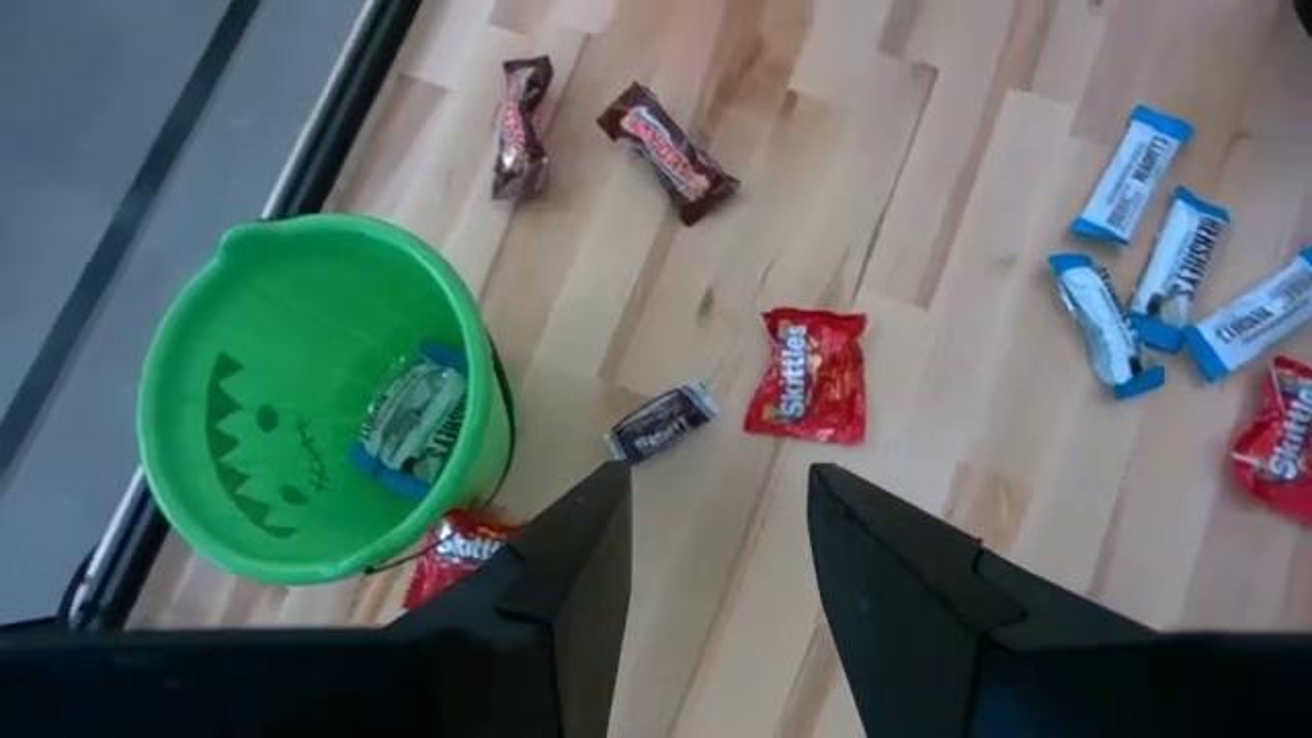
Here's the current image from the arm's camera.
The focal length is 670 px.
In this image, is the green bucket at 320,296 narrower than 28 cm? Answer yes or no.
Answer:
yes
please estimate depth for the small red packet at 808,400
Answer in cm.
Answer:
approximately 38.9 cm
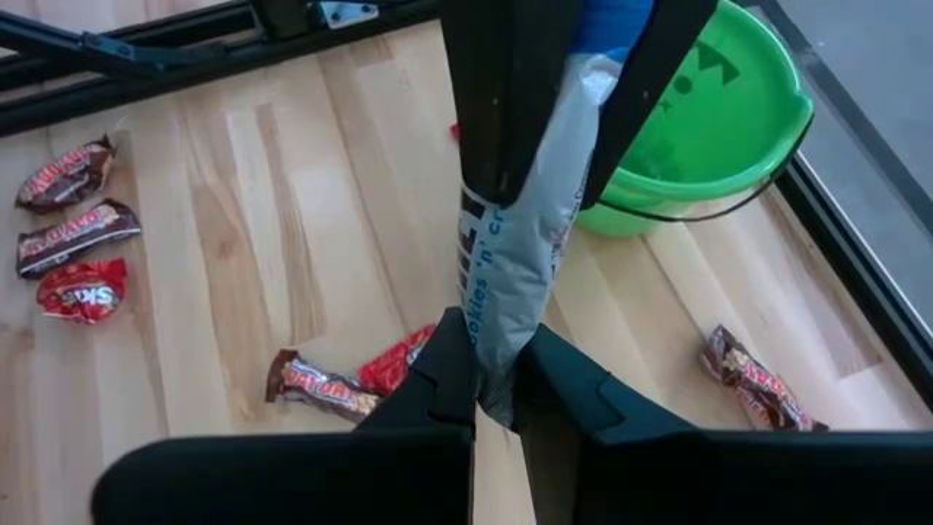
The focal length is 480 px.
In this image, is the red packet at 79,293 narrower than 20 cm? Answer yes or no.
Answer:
yes
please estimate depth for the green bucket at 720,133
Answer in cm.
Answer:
approximately 35.2 cm
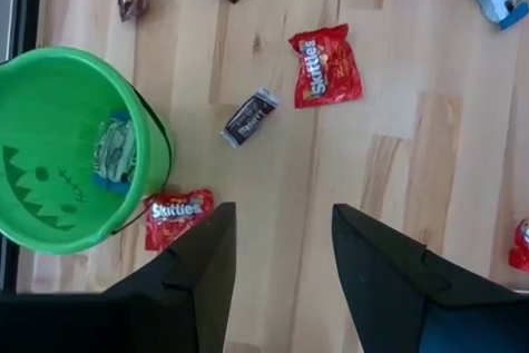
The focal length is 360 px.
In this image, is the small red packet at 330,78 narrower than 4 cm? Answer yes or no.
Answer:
no
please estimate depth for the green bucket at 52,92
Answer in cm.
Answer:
approximately 34.3 cm
